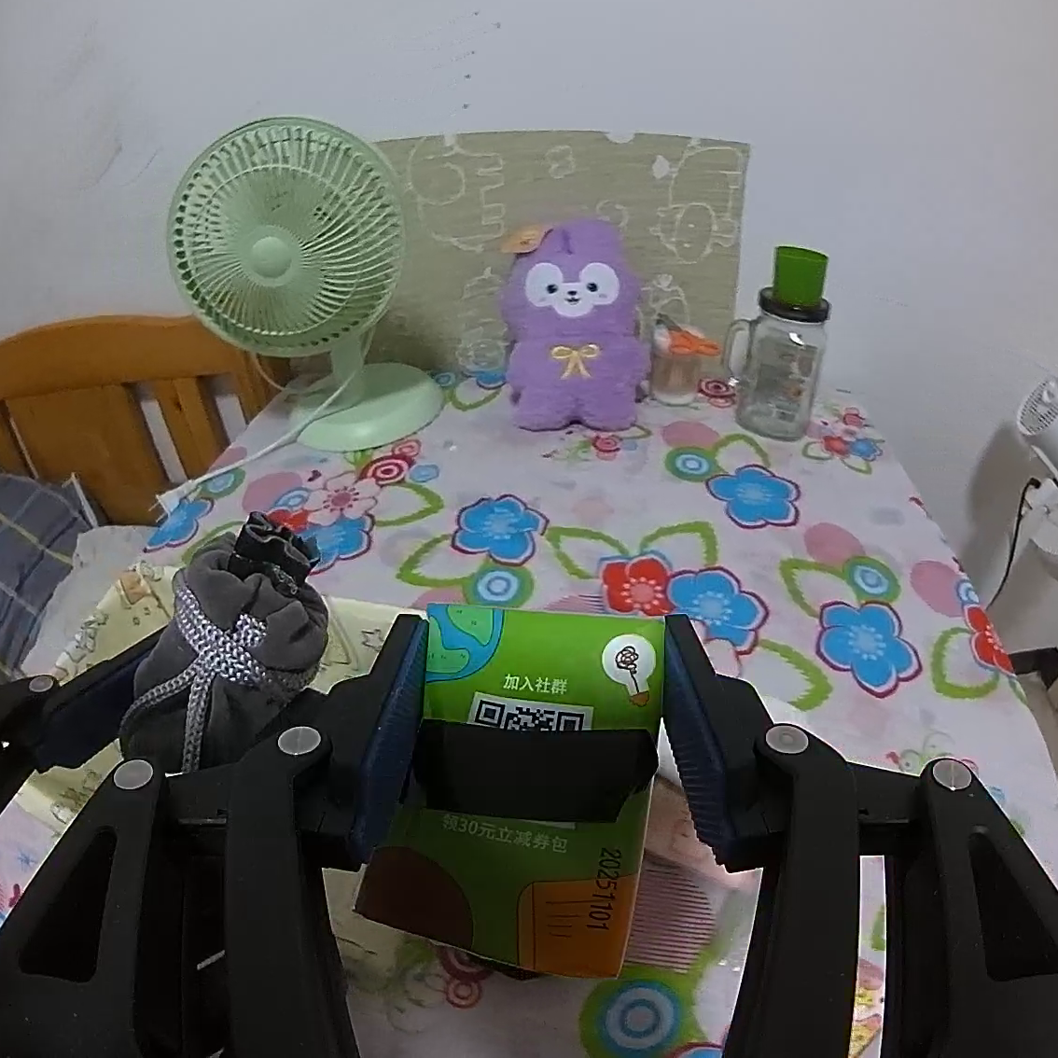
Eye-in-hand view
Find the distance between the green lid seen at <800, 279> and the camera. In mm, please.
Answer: That's 465 millimetres.
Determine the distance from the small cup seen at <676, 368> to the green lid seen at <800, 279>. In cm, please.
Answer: About 16.5 centimetres, straight-line.
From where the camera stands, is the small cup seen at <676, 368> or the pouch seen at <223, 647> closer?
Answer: The pouch is closer.
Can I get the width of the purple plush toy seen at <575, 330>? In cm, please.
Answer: About 13.0 centimetres.
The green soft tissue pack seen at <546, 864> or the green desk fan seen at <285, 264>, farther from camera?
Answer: the green desk fan
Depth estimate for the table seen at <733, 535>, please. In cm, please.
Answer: That's 43.4 centimetres.
